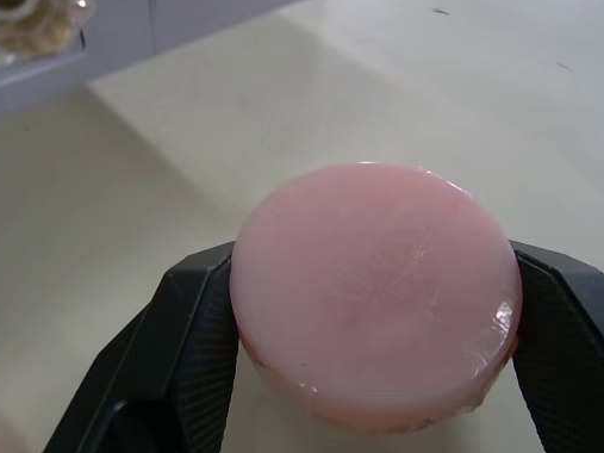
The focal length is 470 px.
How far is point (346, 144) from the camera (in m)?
0.152
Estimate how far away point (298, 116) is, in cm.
16.1
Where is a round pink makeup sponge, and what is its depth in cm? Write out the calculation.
Pixel: (377, 279)
Endpoints: (231, 297), (521, 297)
Apparent span = 521 − 231 = 290 px
Physical span ≈ 5.0 cm
Depth = focal length × physical span / apparent span = 470 × 5.0 / 290 = 8.1 cm
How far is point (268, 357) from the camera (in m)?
0.075
